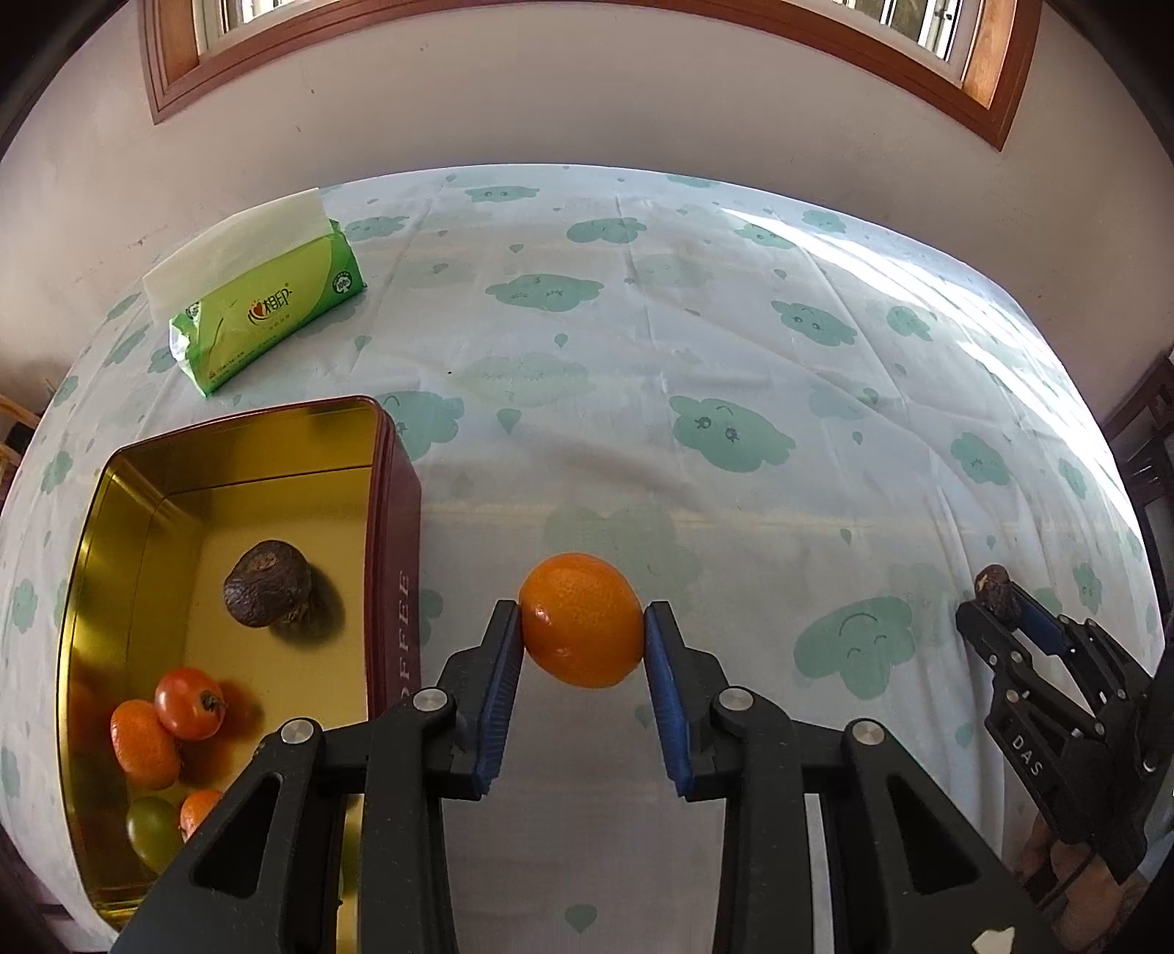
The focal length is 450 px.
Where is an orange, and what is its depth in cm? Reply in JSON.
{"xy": [580, 610], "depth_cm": 10.5}
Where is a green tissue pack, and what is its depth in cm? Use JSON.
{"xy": [226, 326], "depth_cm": 19.4}
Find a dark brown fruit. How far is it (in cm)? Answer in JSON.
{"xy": [266, 588], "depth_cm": 13.3}
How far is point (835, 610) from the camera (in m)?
0.17
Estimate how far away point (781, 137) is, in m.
0.48
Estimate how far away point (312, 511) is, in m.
0.18
